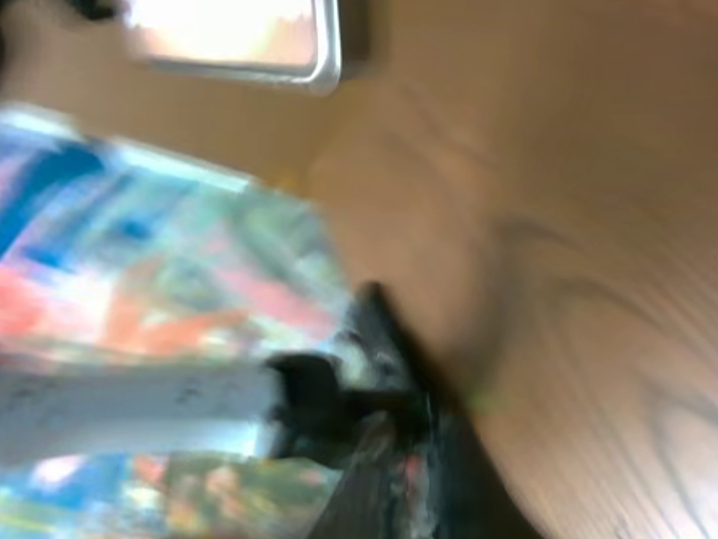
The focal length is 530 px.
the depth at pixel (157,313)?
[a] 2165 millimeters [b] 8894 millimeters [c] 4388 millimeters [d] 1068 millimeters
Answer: [d]
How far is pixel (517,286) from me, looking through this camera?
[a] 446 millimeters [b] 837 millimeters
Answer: [a]
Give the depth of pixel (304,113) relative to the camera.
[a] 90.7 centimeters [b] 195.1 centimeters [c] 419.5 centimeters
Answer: [a]
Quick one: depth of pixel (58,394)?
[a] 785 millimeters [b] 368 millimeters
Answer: [b]
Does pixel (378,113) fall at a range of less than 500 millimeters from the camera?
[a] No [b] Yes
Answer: [a]
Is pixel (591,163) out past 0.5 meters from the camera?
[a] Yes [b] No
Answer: [b]
